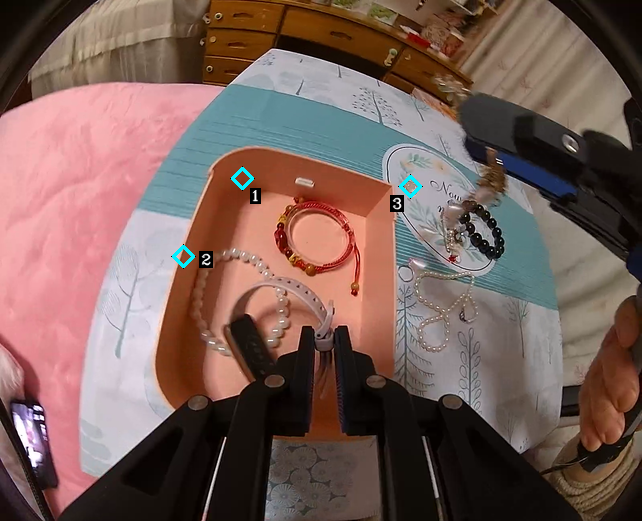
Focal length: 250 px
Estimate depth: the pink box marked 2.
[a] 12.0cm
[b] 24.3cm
[a]
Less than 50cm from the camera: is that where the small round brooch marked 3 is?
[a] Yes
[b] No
[a]
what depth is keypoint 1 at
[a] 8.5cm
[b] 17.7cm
[b]
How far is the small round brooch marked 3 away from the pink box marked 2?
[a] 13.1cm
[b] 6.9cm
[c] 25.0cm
[c]
